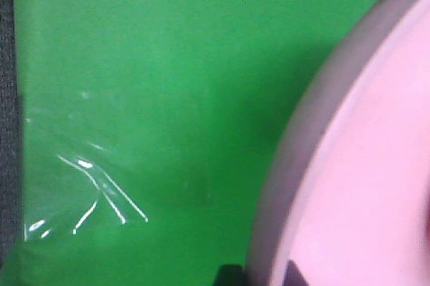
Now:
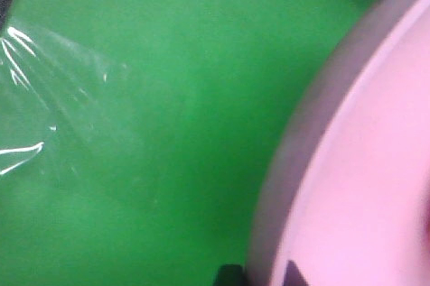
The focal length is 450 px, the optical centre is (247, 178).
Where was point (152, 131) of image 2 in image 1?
[204, 163]
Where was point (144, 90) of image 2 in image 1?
[185, 133]
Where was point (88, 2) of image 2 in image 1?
[113, 83]
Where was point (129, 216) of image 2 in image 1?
[211, 237]
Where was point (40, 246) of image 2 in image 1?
out of view
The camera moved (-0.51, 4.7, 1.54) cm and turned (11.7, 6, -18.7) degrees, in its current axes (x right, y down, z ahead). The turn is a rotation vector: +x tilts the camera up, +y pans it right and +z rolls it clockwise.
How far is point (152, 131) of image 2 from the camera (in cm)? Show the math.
Same point in image 1: (204, 163)
Lens distortion: small
Corrected for the turn = (204, 163) rotated by (-11.7, -6, 18.7) degrees = (148, 233)
Shift in y = 233 − 131 = 102 px
Pixels from centre = 233 − 178 = 55 px
Depth = (focal length × move down − pixels from centre × move ahead) ÷ shift = (450 × 4.7 − 55 × 1.54) ÷ 102 = (2115 − 84.7) ÷ 102 = 2030.3 ÷ 102 = 19.9 cm
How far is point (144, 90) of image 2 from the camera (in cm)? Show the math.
Same point in image 1: (185, 133)
Lens distortion: small
Corrected for the turn = (185, 133) rotated by (-11.7, -6, 18.7) degrees = (140, 198)
Shift in y = 198 − 90 = 108 px
Pixels from centre = 198 − 178 = 20 px
Depth = (focal length × move down − pixels from centre × move ahead) ÷ shift = (450 × 4.7 − 20 × 1.54) ÷ 108 = (2115 − 30.8) ÷ 108 = 2084.2 ÷ 108 = 19.3 cm
